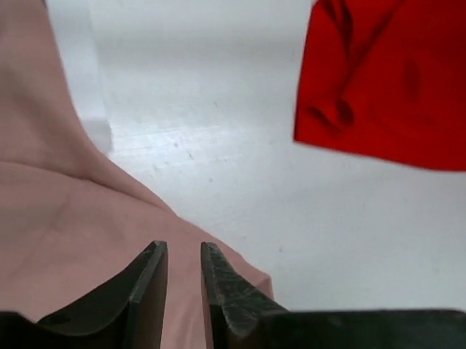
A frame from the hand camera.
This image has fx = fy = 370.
### How far should the end effector advance along its axis to be level with the cloth at pixel [12, 216]? Answer in a sentence.
The approach-axis offset between the TCP and the cloth at pixel [12, 216] is 5.8cm.

### how far is the cloth at pixel [12, 216] off the gripper centerline, left or right? Answer in a sentence.
The arm's lateral step to align the jaws with the cloth at pixel [12, 216] is 10.7cm to the left.

